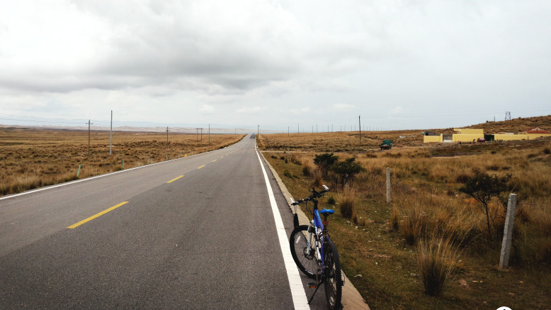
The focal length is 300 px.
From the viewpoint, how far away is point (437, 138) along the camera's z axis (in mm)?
65605

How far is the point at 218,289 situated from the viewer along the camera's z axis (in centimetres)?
376

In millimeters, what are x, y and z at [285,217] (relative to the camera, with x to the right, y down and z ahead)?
(212, 1500, 7485)

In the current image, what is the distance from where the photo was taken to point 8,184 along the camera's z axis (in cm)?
1121

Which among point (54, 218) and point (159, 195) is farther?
point (159, 195)

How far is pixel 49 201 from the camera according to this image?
8.60 meters

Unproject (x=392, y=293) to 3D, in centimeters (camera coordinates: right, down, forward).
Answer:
(151, 180, 419)

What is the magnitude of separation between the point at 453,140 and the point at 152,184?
66.6 meters

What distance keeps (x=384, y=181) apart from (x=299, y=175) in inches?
209

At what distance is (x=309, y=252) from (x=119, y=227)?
4.13 m

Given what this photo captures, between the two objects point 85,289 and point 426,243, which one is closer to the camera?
point 85,289

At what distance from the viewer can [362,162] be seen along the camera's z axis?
23.7 meters

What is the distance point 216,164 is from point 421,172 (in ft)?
45.5

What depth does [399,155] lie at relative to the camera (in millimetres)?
31267

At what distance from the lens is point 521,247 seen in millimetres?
5765

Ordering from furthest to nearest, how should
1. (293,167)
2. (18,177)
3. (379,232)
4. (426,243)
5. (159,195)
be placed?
(293,167), (18,177), (159,195), (379,232), (426,243)

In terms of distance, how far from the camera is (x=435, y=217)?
6954 mm

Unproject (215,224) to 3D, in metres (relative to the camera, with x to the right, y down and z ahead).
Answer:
(-1.31, 1.50, 6.62)

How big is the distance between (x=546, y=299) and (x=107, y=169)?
20750mm

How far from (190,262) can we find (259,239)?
61.5 inches

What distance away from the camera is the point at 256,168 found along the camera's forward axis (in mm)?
20322

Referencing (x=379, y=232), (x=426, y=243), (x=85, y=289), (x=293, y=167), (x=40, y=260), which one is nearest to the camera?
(x=85, y=289)

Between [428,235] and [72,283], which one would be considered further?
[428,235]
